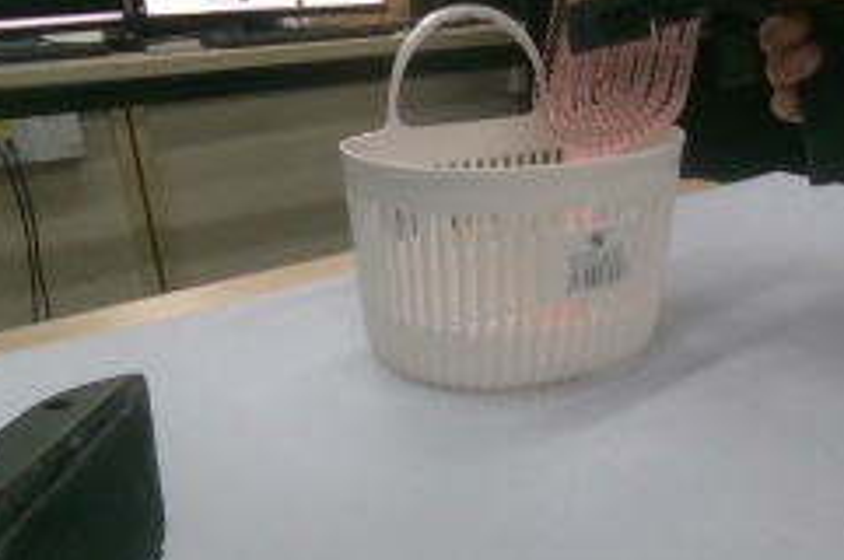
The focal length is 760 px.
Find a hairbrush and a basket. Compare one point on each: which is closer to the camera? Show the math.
Hairbrush: pixel (625, 64), depth ≈ 35.9 cm
Basket: pixel (509, 257), depth ≈ 30.5 cm
Compare the depths: 30.5 < 35.9
Answer: basket
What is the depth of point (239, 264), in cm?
158.9
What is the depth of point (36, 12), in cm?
152.8
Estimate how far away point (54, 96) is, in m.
1.26
